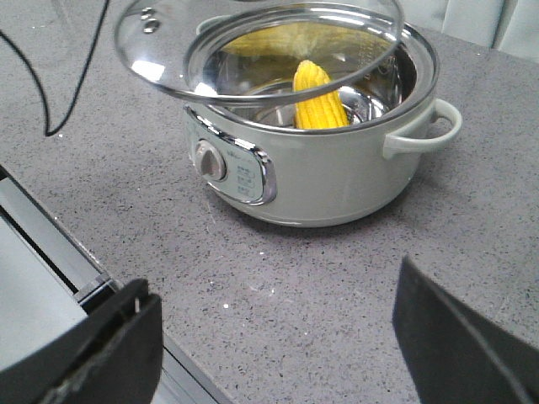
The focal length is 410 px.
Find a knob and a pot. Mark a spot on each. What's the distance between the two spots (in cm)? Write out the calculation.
Knob: pixel (210, 164), depth ~ 37.4 cm
Pot: pixel (283, 174), depth ~ 34.6 cm
Gap in the image plane ~ 6.5 cm
Depth gap = 37.4 - 34.6 = 2.8 cm
Distance = sqrt(gap in the image plane**2 + depth gap**2) = sqrt(6.5**2 + 2.8**2) = 7.1 cm
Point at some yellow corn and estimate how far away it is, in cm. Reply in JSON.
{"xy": [321, 113], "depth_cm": 40.2}
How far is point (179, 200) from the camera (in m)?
0.458
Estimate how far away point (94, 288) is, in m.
0.398
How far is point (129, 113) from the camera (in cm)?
57.5
